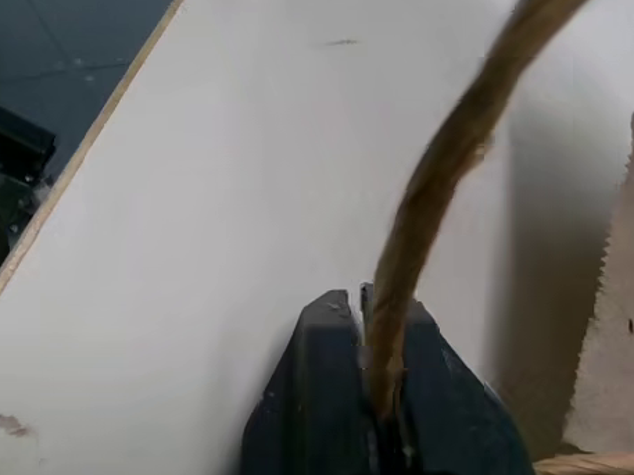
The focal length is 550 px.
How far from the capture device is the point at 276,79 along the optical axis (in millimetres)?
135

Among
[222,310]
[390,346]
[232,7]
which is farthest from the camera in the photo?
[232,7]

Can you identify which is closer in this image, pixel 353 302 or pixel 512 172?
pixel 353 302

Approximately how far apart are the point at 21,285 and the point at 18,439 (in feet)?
0.075

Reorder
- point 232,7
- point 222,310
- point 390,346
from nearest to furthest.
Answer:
point 390,346
point 222,310
point 232,7

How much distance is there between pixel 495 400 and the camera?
0.069 m

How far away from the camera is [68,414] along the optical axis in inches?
3.05

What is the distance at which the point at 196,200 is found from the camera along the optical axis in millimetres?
106

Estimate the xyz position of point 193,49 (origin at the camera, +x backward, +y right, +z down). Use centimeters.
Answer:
(-12.4, -2.8, -4.2)

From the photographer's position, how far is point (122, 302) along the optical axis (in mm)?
89

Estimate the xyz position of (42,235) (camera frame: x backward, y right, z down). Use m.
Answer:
(-0.087, -0.044, 0.000)

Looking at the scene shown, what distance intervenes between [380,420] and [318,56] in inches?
4.27

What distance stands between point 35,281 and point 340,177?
7.1cm

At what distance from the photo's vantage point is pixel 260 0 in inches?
5.71

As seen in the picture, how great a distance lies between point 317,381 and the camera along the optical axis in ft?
0.222

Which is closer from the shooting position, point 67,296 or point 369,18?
point 67,296

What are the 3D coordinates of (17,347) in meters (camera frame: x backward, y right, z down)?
(-0.078, -0.044, 0.016)

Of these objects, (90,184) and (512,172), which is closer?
(90,184)

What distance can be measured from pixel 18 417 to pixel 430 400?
0.056 m

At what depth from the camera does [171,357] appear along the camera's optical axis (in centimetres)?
8.9

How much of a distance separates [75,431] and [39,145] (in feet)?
2.736

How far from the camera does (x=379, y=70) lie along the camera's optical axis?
0.522 feet

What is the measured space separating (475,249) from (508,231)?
0.059 ft
